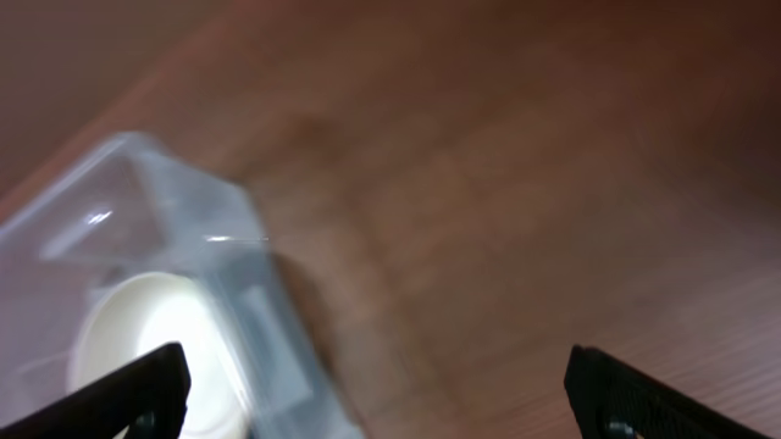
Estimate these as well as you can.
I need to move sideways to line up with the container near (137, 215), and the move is 24.1 centimetres left.
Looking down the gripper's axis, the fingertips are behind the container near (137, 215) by 26.9 centimetres.
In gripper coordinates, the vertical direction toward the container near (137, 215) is down.
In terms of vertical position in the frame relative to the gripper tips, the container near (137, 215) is further up.
